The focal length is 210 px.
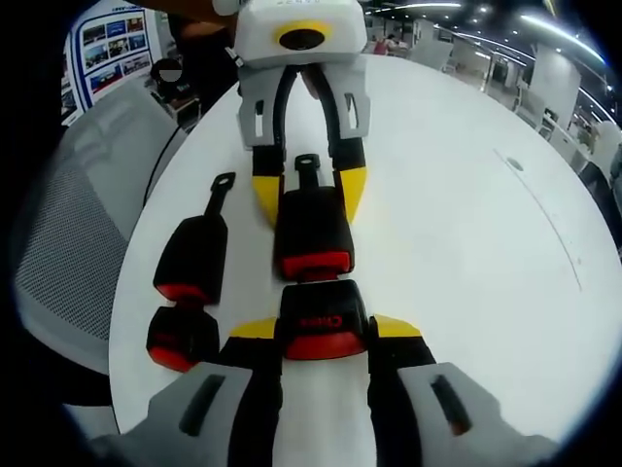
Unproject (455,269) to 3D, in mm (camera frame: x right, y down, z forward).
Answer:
(115, 32, 142)

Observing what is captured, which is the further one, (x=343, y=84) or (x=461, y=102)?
(x=461, y=102)

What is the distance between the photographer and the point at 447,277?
0.451 ft

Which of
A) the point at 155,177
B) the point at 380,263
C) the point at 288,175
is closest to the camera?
the point at 380,263

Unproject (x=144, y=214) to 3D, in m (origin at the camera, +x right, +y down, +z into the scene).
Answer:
(-0.231, -0.022, 0.203)

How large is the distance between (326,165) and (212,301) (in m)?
0.178

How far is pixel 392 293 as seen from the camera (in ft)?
0.445

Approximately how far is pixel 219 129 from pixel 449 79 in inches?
36.72

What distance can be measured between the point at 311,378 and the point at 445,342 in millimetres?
95

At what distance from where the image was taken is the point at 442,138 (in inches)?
10.81

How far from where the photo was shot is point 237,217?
18.6 cm

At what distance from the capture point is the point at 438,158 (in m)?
0.237

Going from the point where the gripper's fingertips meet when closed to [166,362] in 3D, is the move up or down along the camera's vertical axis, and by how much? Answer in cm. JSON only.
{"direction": "down", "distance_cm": 2.2}

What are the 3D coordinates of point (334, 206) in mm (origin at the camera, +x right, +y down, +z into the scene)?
(13, -18, 150)

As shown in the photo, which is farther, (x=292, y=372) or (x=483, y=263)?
(x=483, y=263)

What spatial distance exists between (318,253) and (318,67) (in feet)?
0.415

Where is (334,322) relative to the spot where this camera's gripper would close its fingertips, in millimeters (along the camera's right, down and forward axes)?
(6, -12, -23)

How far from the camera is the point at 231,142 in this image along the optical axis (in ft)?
0.929

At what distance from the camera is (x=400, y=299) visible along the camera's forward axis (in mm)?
132

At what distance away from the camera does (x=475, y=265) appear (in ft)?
0.463

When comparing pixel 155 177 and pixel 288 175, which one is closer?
pixel 288 175

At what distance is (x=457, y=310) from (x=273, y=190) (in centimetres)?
16.7

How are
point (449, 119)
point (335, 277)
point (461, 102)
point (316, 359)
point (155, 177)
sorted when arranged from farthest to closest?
point (461, 102) > point (449, 119) > point (155, 177) > point (335, 277) > point (316, 359)

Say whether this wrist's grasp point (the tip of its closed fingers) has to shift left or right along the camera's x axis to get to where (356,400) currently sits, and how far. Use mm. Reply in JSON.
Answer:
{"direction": "right", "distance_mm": 20}

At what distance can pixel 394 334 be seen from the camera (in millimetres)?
82

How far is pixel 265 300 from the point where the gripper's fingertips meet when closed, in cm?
4.4

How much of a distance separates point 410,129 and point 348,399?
359 mm
